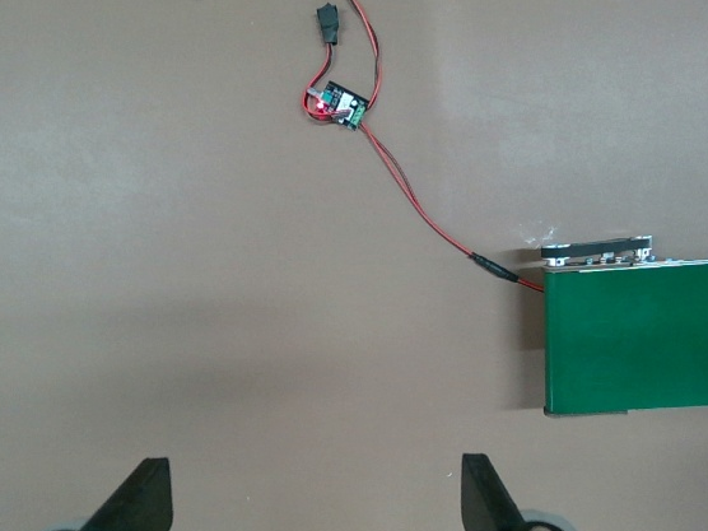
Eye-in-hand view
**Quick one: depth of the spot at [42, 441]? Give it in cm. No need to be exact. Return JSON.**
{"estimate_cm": 60}

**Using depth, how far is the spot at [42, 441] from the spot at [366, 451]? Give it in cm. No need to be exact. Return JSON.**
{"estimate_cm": 40}

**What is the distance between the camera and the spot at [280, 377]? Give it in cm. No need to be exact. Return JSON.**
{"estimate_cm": 58}

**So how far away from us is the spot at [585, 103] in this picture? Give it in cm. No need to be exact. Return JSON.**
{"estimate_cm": 54}

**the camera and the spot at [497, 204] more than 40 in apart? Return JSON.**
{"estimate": false}

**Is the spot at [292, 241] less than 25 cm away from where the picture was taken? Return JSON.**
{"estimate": false}

